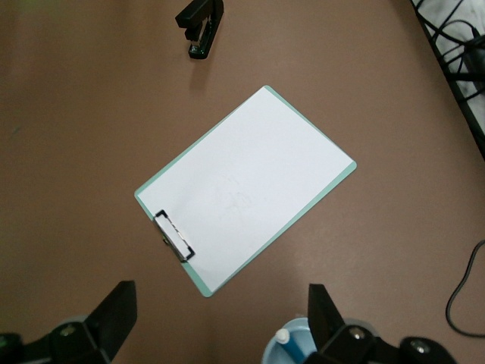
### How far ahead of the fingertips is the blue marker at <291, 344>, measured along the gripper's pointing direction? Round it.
14 cm

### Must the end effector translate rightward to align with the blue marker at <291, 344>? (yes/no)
Yes

